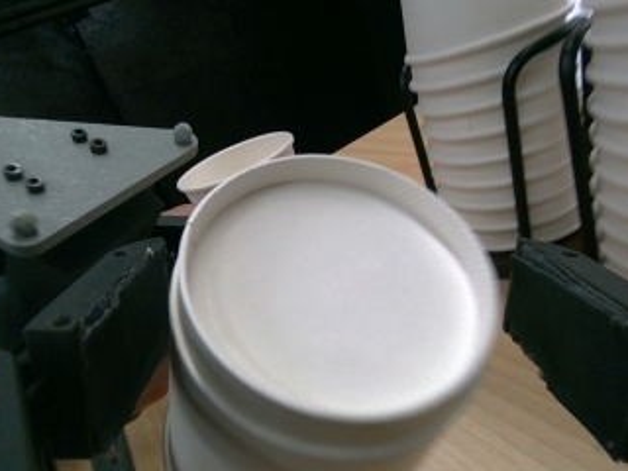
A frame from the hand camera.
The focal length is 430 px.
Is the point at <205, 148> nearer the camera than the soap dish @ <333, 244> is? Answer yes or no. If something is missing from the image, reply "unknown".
unknown
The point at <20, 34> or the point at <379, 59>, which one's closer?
Pretty sure it's the point at <20, 34>.
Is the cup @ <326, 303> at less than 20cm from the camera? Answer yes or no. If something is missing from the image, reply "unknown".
yes
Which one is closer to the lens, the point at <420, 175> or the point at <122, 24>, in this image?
Going with the point at <420, 175>.
